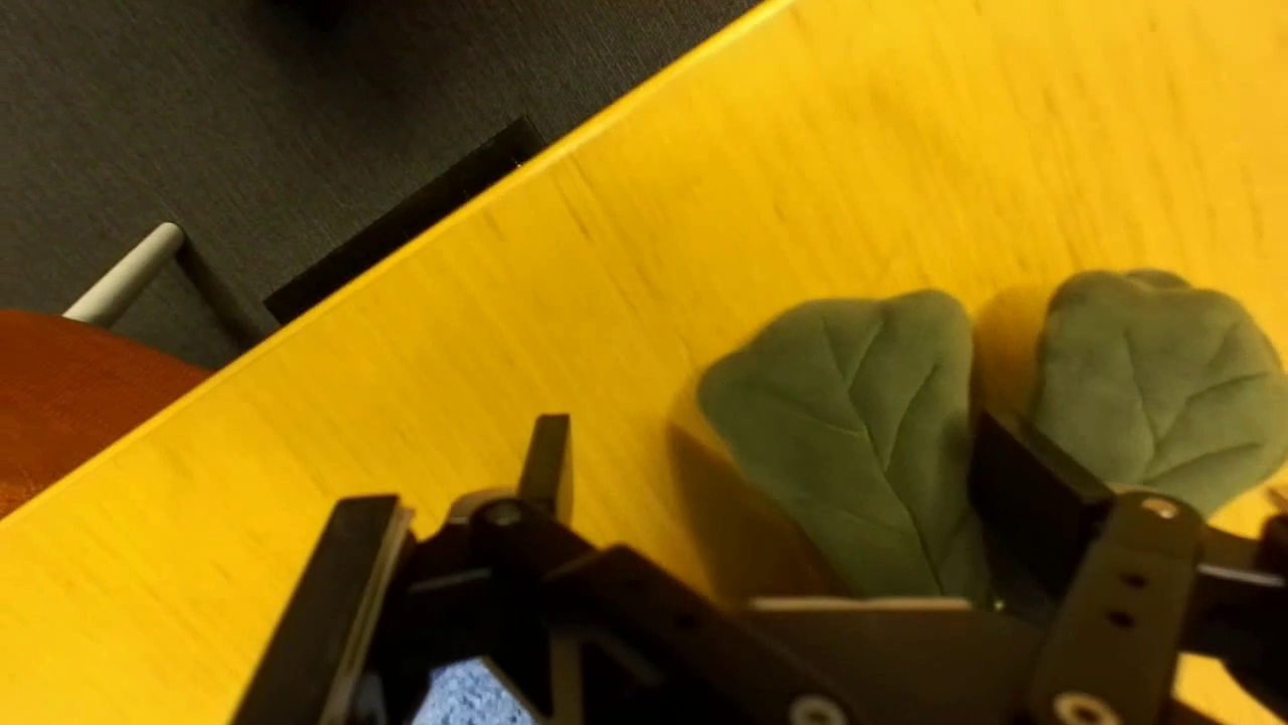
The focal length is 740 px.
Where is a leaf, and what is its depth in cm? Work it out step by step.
Location: (833, 401)
Endpoints: (830, 300), (849, 585)
Size in pixels = √((849 - 830)² + (585 - 300)²) = 286 px
True size ≈ 6.3 cm
Depth = focal length · true size / size in pixels = 740 · 6.3 / 286 = 16.3 cm
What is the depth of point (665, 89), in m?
0.166
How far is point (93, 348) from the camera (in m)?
0.575
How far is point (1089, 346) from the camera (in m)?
0.150
